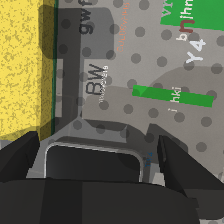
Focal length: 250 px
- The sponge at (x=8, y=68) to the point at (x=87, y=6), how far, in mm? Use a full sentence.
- The distance separating the sponge at (x=8, y=68) and the point at (x=87, y=6) is roughly 69 mm.
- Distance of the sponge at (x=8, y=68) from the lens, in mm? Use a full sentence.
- From the lens, the sponge at (x=8, y=68) is about 162 mm away.
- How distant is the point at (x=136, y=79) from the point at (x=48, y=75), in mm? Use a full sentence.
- The distance from the point at (x=48, y=75) to the point at (x=136, y=79) is 60 mm.
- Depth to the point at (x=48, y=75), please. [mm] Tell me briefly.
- The depth at the point at (x=48, y=75) is 171 mm.
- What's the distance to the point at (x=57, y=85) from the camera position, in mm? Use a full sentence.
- From where the picture was taken, the point at (x=57, y=85) is about 186 mm away.
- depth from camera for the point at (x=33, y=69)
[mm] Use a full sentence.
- The z-distance from the camera to the point at (x=33, y=69) is 159 mm.
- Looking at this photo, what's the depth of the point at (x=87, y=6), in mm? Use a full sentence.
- Seen from the camera, the point at (x=87, y=6) lies at a depth of 176 mm.
